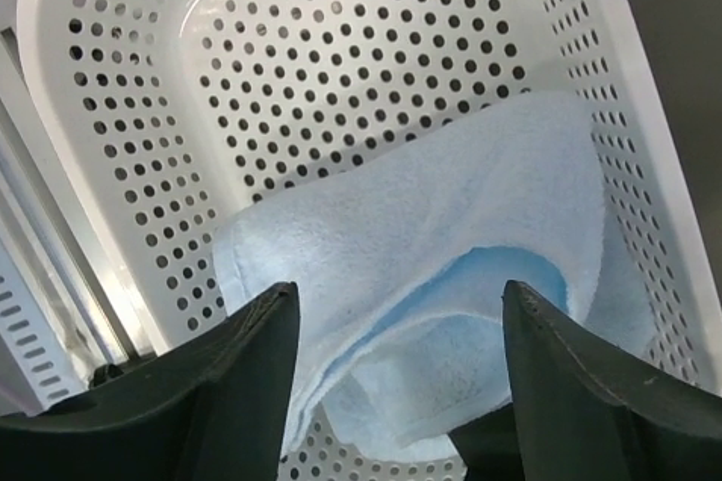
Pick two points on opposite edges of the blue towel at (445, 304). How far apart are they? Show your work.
True size ≈ 10.9 cm
Edge pixels: (386, 155), (488, 410)
Apparent size = √((488 − 386)² + (410 − 155)²) = 275 px
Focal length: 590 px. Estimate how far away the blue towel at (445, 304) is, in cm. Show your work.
Depth = focal length × true size ÷ apparent size = 590 × 10.9 ÷ 275 = 23.4 cm
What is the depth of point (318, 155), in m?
0.327
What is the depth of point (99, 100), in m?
0.276
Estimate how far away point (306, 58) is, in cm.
31.0
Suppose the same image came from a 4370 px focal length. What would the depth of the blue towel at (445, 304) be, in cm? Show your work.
Depth = focal length × true size ÷ apparent size = 4370 × 10.9 ÷ 275 = 173.2 cm
